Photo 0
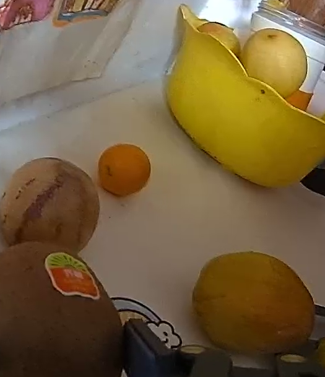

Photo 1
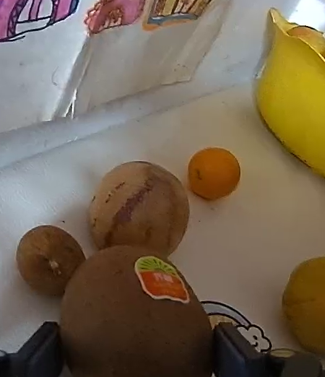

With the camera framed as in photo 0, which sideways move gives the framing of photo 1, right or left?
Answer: Left.
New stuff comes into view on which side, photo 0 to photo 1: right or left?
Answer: Left.
